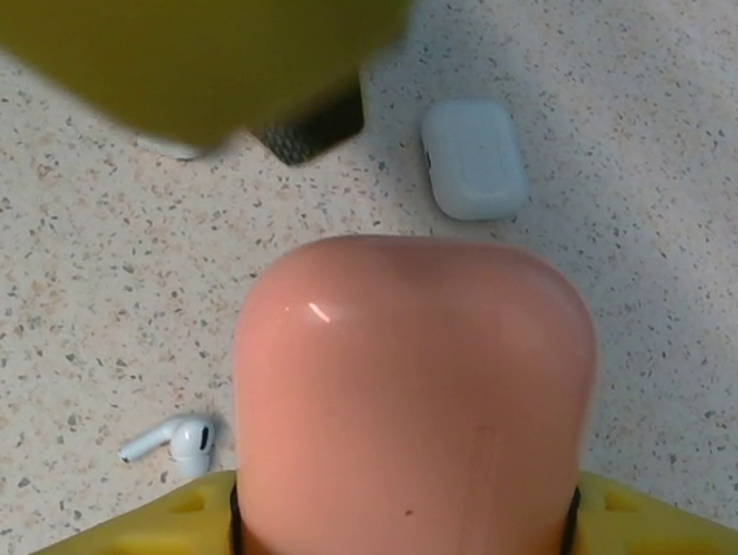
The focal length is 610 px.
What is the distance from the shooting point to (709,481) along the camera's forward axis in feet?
0.88

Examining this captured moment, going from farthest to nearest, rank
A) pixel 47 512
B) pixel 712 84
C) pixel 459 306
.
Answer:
pixel 712 84 → pixel 47 512 → pixel 459 306

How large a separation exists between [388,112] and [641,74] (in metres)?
0.16

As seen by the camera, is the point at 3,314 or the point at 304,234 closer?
the point at 3,314

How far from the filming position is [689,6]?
1.209ft

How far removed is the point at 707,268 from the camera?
0.31 m

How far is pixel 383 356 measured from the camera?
0.214ft

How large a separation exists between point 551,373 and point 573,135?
279mm

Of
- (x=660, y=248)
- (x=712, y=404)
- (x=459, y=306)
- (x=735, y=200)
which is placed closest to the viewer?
(x=459, y=306)

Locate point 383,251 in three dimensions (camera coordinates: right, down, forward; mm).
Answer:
(2, -3, 69)

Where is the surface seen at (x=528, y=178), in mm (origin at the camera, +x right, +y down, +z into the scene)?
(80, -49, 300)

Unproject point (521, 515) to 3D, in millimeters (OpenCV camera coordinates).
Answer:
(18, 28, 70)

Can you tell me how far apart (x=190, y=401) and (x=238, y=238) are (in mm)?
69

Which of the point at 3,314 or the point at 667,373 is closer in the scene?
the point at 3,314

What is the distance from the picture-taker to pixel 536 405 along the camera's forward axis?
0.215 feet

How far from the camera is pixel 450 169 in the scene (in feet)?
0.89

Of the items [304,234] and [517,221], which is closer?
[304,234]

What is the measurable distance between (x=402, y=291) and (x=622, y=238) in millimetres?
267

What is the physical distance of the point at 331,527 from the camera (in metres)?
0.07

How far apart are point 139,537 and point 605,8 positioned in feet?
1.24

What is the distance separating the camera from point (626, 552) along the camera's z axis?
0.07 metres

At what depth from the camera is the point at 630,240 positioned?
301 mm

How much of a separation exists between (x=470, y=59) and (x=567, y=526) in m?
0.28
